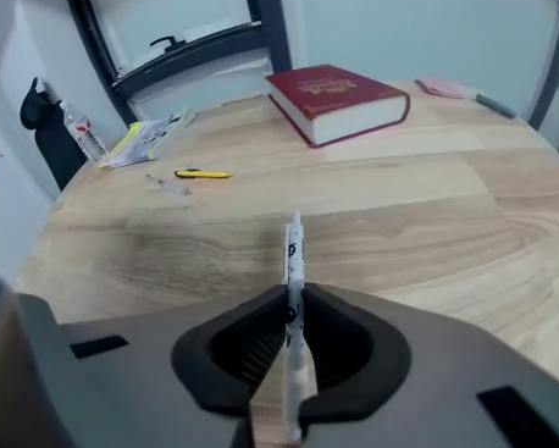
the white pen seen at (293, 252) distance to camera - 5.1 in
lens-to-spot at (416, 211) distance - 5.9 in
distance from camera to the spot at (439, 217) - 5.5 in
the spot at (349, 166) observed depth - 8.0 in
closer one (the spot at (432, 261), the spot at (205, 181)) - The spot at (432, 261)
depth at the spot at (236, 244) - 7.1 in
the spot at (358, 87) camera range - 9.0 in
the spot at (358, 87) → the white pen seen at (293, 252) length - 11.1 in
